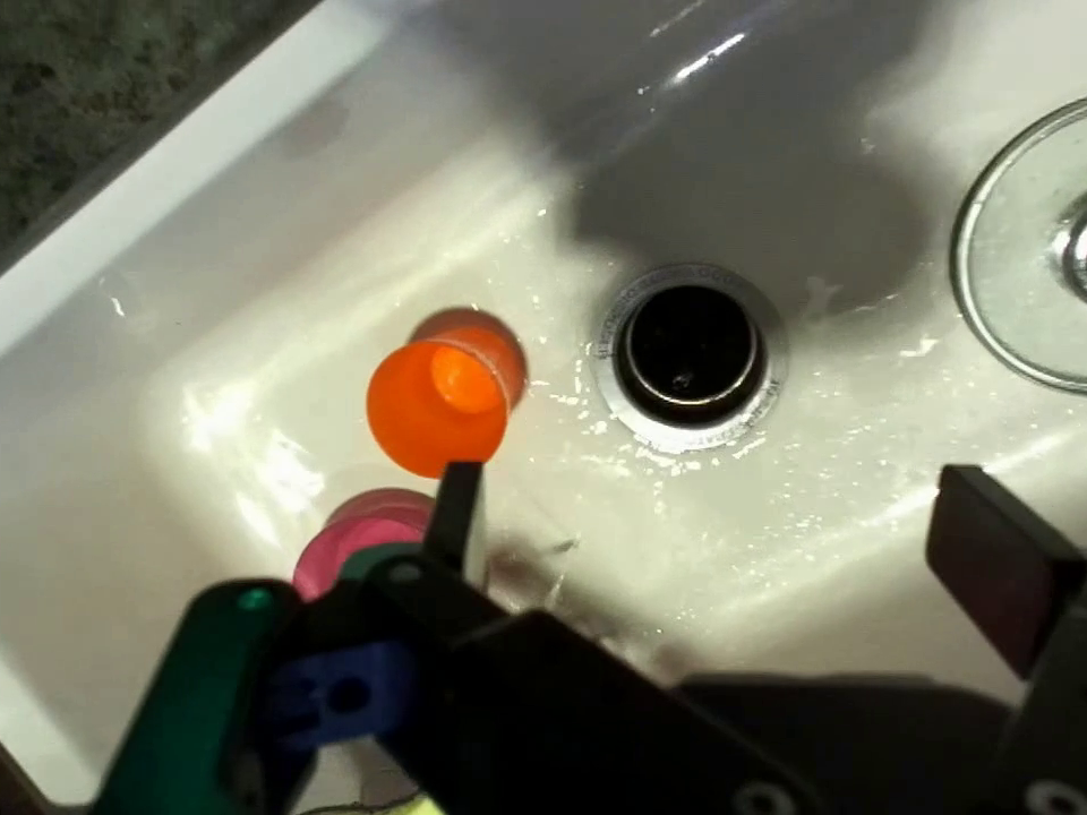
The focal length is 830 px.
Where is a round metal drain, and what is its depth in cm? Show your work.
Location: (687, 354)
Edge pixels: (622, 423), (757, 288)
Size in pixels = √((757 − 622)² + (423 − 288)²) = 191 px
Physical size ≈ 11.3 cm
Depth = focal length × physical size ÷ size in pixels = 830 × 11.3 ÷ 191 = 49.1 cm
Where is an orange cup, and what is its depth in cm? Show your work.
Location: (446, 386)
Edge pixels: (402, 347), (498, 443)
Size in pixels = √((498 − 402)² + (443 − 347)²) = 136 px
Physical size ≈ 7.2 cm
Depth = focal length × physical size ÷ size in pixels = 830 × 7.2 ÷ 136 = 43.9 cm
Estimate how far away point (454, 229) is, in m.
0.496
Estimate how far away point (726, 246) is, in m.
0.474
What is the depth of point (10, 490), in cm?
45.9
